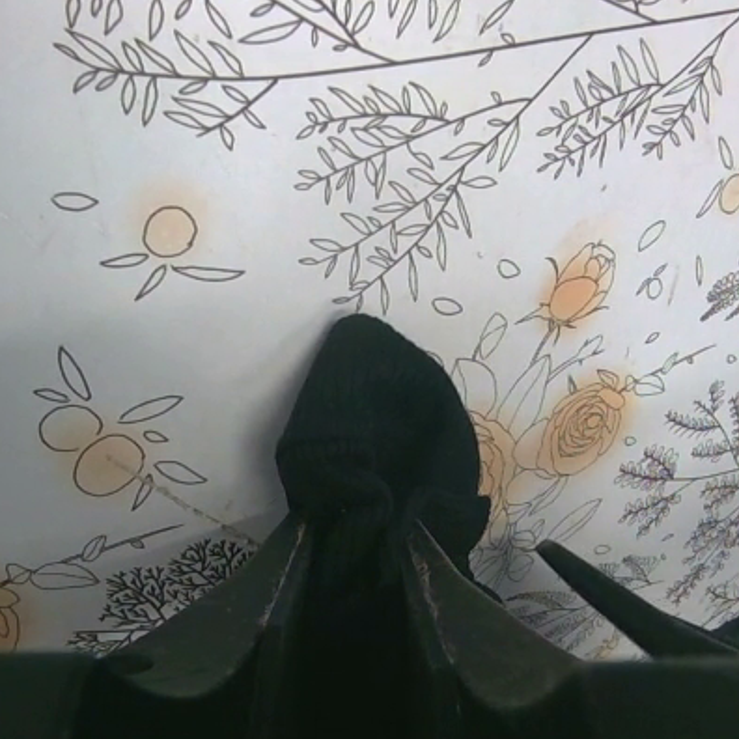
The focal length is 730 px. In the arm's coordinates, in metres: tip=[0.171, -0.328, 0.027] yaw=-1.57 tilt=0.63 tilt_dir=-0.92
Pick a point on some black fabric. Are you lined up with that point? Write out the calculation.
Black fabric: at (377, 454)
Spot straight below the gripper: (330, 507)
Error right in the picture ≈ 0.004 m
Error up in the picture ≈ 0.018 m
Picture right, in the arm's axes = (cos(yaw), sin(yaw)) = (cos(-1.57), sin(-1.57)) = (0.001, -1.000)
Picture up, in the arm's axes = (-sin(yaw), cos(yaw)) = (1.000, 0.001)
Move = error right × picture right + error up × picture up = 0.004 × (0.001, -1.000) + 0.018 × (1.000, 0.001) = (0.018, -0.004) m
Goal = tip + move = (0.171, -0.328) + (0.018, -0.004) = (0.189, -0.332) m
Length of the move = √(0.018² + (-0.004)²) = 0.018 m
Lined up (within 0.02 m)? 0.018 < 0.02, so yes
